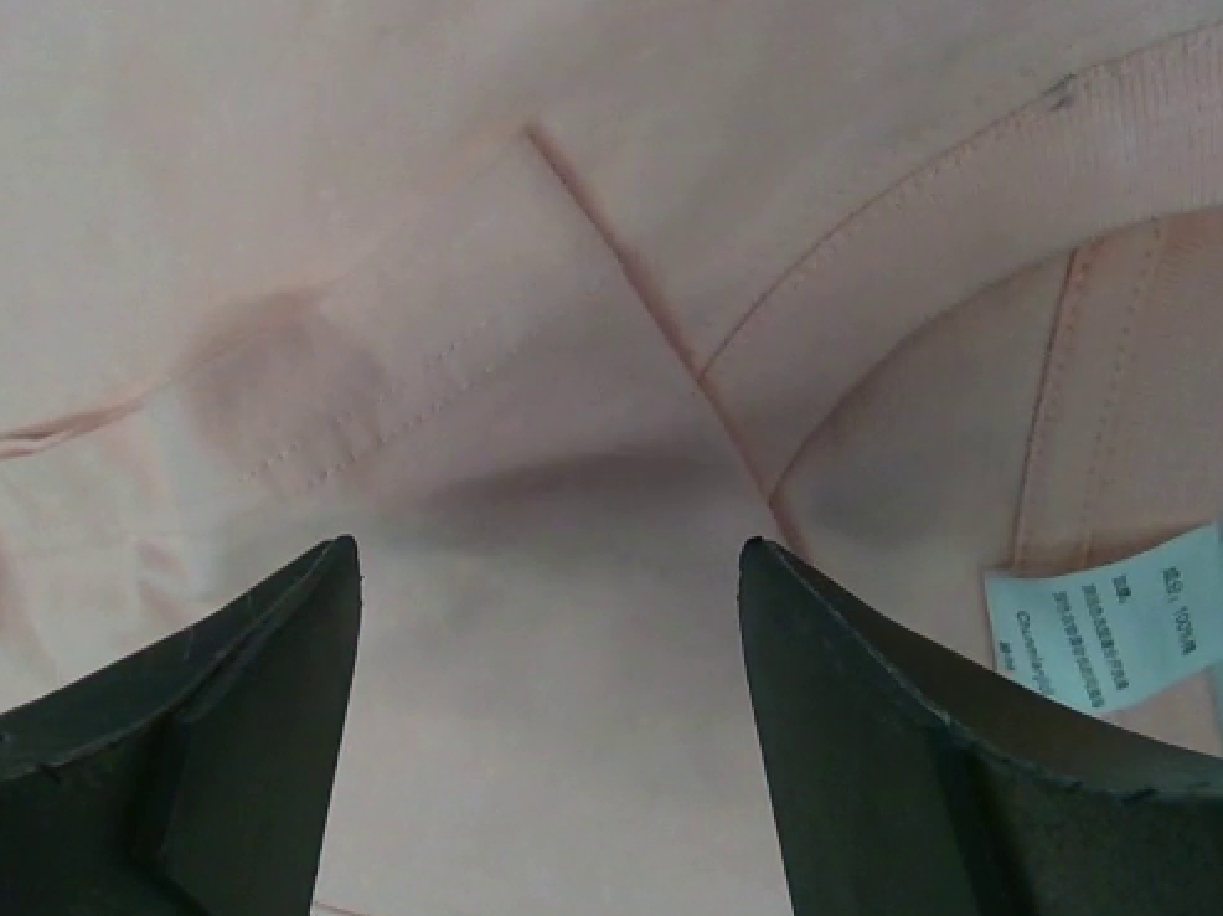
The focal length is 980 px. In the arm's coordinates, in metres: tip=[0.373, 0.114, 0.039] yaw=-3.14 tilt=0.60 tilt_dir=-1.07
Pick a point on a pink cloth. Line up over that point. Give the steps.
Pink cloth: pixel (554, 219)
Going straight down, the gripper lands at: (594, 499)
Offset right in the picture ≈ -0.007 m
Offset up in the picture ≈ 0.049 m
Picture right, in the arm's axes = (cos(yaw), sin(yaw)) = (cos(-3.14), sin(-3.14)) = (-1.000, -0.002)
Picture up, in the arm's axes = (-sin(yaw), cos(yaw)) = (0.002, -1.000)
Move = offset right × picture right + offset up × picture up = -0.007 × (-1.000, -0.002) + 0.049 × (0.002, -1.000) = (0.007, -0.049) m
New position = tip + move = (0.373, 0.114) + (0.007, -0.049) = (0.380, 0.065) m
Length of the move = √(0.007² + (-0.049)²) = 0.049 m
Lined up before moving (within 0.02 m)? 0.049 ≥ 0.02, so no
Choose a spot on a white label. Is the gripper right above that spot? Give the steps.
White label: pixel (1107, 636)
Going straight down, the gripper lands at: (594, 499)
Offset right in the picture ≈ 0.085 m
Offset up in the picture ≈ -0.013 m
Picture right, in the arm's axes = (cos(yaw), sin(yaw)) = (cos(-3.14), sin(-3.14)) = (-1.000, -0.002)
Picture up, in the arm's axes = (-sin(yaw), cos(yaw)) = (0.002, -1.000)
Move = offset right × picture right + offset up × picture up = 0.085 × (-1.000, -0.002) + (-0.013) × (0.002, -1.000) = (-0.085, 0.013) m
New position = tip + move = (0.373, 0.114) + (-0.085, 0.013) = (0.288, 0.127) m
Length of the move = √((-0.085)² + 0.013²) = 0.086 m
Lined up (within 0.02 m)? 0.086 ≥ 0.02, so no
